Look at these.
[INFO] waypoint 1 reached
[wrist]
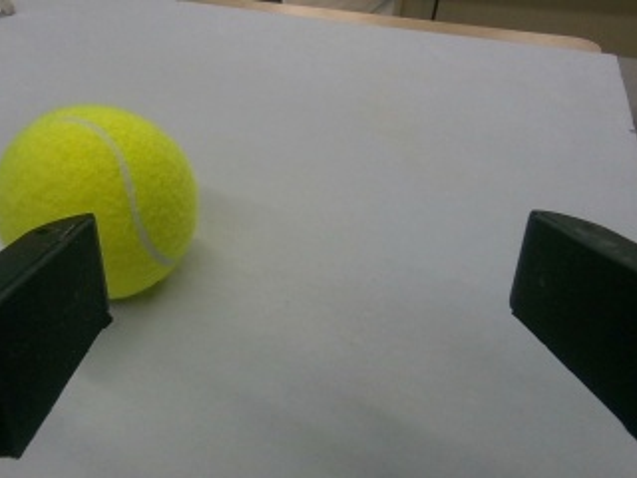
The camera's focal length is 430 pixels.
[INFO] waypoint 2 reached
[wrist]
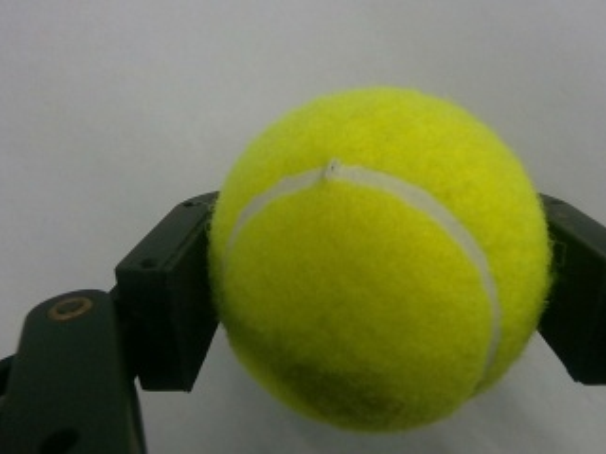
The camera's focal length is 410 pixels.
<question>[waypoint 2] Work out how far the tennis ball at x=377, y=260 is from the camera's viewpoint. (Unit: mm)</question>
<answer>About 62 millimeters.</answer>
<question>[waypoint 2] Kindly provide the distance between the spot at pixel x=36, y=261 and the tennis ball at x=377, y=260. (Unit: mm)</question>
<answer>126 millimeters or so.</answer>
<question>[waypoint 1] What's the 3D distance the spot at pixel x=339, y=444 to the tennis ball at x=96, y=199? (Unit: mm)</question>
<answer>98 millimeters or so.</answer>
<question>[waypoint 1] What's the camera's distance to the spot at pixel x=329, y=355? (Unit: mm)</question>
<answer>143 millimeters from the camera.</answer>
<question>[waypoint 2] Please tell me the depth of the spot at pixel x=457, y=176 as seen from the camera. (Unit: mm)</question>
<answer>64 millimeters.</answer>
